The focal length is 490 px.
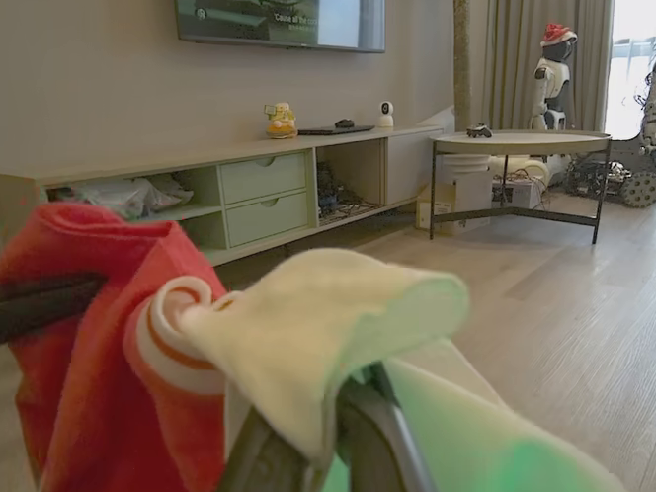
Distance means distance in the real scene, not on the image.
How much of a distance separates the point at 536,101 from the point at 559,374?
244.4cm

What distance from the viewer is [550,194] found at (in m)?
3.198

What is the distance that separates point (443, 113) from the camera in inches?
121.88

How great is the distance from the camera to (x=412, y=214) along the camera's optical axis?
2.802 metres

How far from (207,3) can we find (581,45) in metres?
2.541

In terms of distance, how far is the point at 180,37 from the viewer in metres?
1.832

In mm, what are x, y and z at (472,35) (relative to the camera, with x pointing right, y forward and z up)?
(939, 3173, 1367)

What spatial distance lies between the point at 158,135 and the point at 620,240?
204.9cm

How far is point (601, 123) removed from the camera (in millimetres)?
3236

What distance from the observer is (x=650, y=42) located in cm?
309.2

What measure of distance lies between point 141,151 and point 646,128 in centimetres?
273.0

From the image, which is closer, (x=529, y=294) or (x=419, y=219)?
(x=529, y=294)

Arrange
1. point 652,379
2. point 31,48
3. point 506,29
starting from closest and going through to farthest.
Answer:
point 652,379, point 31,48, point 506,29

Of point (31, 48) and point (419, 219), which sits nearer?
point (31, 48)

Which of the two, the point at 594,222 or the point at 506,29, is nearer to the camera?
the point at 594,222

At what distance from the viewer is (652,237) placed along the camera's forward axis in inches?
87.83

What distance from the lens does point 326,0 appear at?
2314 millimetres

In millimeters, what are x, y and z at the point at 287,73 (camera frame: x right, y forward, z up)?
(-192, 2284, 805)

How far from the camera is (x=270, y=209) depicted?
1.882 meters

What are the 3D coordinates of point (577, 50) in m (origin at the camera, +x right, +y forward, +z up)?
(1.648, 3.230, 1.289)

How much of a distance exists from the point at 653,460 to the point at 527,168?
229.6 cm

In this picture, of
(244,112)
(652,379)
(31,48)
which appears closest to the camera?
(652,379)

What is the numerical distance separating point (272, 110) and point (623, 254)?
1612 mm
